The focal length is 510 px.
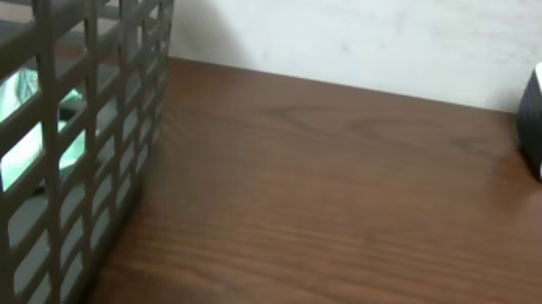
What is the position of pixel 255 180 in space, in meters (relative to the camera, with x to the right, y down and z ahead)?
(-0.012, 0.023, 0.423)

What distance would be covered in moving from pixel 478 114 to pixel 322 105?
19.2 centimetres

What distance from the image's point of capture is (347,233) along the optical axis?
375 mm

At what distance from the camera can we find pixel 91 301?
0.997 feet

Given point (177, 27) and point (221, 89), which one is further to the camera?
point (177, 27)

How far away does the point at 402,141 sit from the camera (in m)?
0.51

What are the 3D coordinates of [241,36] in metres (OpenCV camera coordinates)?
(-0.032, -0.132, 0.603)

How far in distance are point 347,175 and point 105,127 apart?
0.805 ft

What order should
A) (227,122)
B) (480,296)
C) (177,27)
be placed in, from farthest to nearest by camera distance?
(177,27) → (227,122) → (480,296)

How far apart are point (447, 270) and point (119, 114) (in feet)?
0.79

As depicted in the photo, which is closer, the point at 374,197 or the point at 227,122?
the point at 374,197

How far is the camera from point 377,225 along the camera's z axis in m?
0.39

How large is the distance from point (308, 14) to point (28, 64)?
435 millimetres

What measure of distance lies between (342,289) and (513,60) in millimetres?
395

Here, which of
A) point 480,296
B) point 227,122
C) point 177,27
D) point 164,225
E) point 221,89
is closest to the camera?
point 480,296

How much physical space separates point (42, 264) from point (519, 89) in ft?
1.83

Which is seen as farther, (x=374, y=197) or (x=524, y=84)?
(x=524, y=84)

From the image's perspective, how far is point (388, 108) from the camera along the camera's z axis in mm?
570

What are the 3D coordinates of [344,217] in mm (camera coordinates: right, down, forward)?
(58, 51, 392)

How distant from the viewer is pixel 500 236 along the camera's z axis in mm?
388

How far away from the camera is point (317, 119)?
52.9 cm

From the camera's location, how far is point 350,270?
0.34 metres

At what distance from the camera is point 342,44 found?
59.2 centimetres
